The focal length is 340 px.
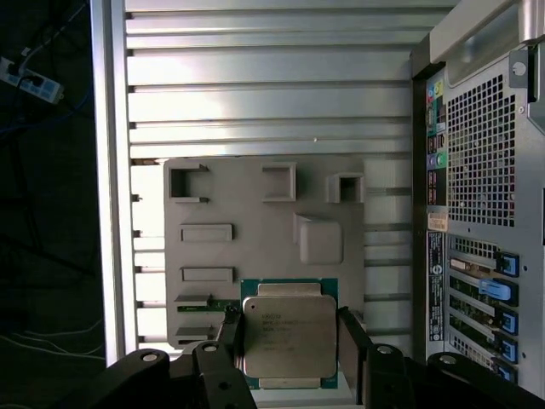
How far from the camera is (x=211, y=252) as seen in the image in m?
0.367

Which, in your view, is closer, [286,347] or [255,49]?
[286,347]

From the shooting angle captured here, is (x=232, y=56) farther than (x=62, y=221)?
No

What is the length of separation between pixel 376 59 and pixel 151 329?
15.38 inches

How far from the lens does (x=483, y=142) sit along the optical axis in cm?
26.5

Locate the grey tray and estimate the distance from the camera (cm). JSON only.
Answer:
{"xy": [255, 213], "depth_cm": 36.6}

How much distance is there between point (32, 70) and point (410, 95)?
52.33 inches

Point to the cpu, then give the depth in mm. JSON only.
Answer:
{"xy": [289, 336], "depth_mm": 151}

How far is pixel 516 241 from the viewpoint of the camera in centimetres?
23.0

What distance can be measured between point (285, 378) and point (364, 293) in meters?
0.246

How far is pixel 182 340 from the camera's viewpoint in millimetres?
352

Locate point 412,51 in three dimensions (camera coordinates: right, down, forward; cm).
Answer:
(14.8, -16.7, 35.0)

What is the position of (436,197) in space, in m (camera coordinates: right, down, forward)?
(0.167, -0.014, 0.338)

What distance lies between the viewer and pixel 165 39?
36.6cm

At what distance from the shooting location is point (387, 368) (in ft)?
0.318

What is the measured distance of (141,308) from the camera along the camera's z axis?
14.86 inches

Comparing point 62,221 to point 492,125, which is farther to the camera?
point 62,221

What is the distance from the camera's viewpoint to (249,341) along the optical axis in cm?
15.2

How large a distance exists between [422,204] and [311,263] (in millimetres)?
190
